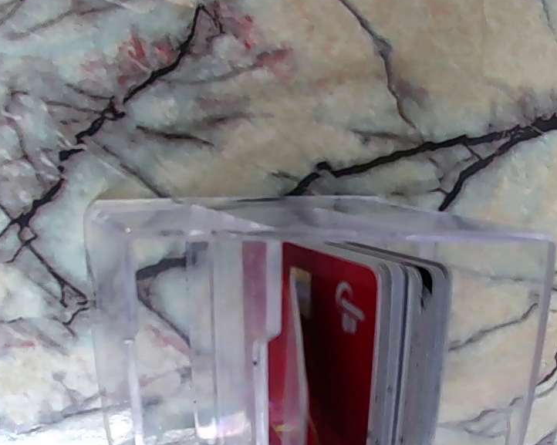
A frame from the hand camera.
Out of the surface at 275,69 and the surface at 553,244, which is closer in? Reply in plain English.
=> Between the surface at 275,69 and the surface at 553,244, the one more in the foreground is the surface at 275,69.
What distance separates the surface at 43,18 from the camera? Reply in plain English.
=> Measured from the camera, the surface at 43,18 is 5.6 inches away.
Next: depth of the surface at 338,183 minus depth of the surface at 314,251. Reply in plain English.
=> Measured from the camera, the surface at 338,183 sits behind the surface at 314,251 by 2.0 inches.
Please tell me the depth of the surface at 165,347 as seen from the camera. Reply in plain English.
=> From where the picture was taken, the surface at 165,347 is about 6.5 inches away.
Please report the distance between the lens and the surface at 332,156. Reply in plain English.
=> From the lens, the surface at 332,156 is about 6.5 inches away.
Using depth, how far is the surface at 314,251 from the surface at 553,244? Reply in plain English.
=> A string stretched from the surface at 314,251 to the surface at 553,244 would measure 4.9 inches.
